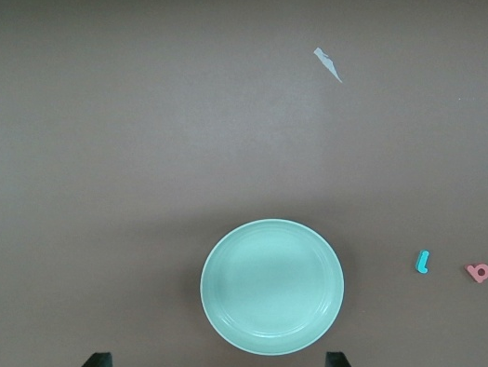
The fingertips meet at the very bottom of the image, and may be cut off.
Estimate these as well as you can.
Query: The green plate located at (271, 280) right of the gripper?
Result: yes
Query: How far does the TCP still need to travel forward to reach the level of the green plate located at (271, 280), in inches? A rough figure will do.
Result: 14 inches in the pointing direction.
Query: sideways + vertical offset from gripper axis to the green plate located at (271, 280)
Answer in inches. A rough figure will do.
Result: Go 2 inches right and 2 inches down.
